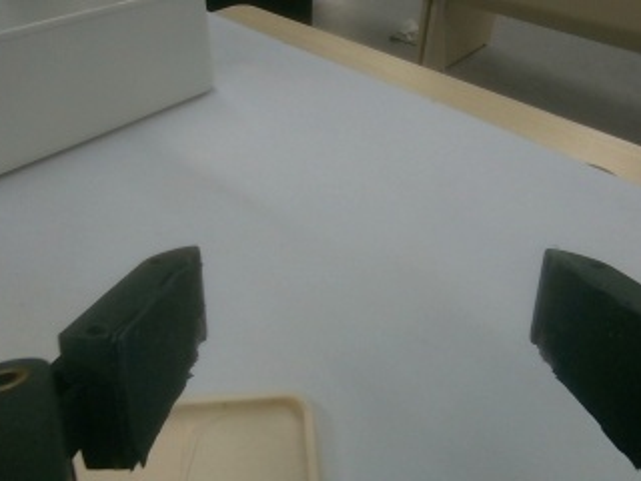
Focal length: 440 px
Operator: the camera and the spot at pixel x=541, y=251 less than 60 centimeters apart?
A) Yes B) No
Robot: A
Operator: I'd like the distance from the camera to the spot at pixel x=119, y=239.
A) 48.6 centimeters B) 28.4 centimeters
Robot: B
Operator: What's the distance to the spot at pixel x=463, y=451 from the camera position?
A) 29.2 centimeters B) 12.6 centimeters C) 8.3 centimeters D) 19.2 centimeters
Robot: D
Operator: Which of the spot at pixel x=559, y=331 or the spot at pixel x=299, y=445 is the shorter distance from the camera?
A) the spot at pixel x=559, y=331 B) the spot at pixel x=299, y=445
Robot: A
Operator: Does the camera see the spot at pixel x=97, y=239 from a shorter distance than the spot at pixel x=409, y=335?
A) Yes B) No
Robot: B
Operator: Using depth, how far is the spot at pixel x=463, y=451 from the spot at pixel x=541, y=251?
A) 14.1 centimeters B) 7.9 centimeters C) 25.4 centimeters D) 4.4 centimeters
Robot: A
